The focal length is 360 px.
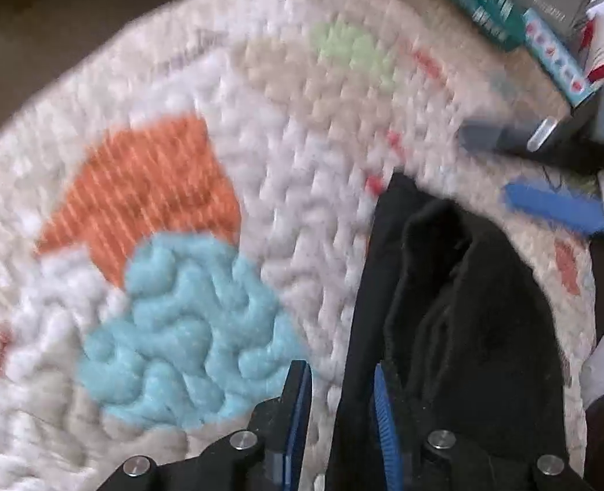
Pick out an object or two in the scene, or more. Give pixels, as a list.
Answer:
- black pants (470, 317)

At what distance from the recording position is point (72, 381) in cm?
10.5

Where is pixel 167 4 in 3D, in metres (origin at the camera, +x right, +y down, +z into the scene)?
(-0.121, -0.207, 0.241)

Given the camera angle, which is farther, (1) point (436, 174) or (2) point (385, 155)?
(1) point (436, 174)

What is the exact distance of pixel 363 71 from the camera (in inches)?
10.68

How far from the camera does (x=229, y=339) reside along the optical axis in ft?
0.469

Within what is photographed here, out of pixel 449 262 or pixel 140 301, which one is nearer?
pixel 140 301

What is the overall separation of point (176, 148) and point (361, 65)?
18.7cm

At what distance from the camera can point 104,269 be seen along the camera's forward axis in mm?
128

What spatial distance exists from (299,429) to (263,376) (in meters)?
0.067

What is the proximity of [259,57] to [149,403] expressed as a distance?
21.1 centimetres

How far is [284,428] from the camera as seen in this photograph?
0.251 ft

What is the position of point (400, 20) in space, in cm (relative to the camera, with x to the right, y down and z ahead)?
(11.1, -28.3, 36.8)

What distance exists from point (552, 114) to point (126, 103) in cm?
68.4

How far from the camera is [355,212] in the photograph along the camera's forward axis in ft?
0.685

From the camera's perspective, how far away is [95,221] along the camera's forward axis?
13.4cm

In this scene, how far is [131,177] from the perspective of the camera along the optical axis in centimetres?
15.0

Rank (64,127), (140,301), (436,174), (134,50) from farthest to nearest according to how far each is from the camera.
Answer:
(436,174), (134,50), (64,127), (140,301)
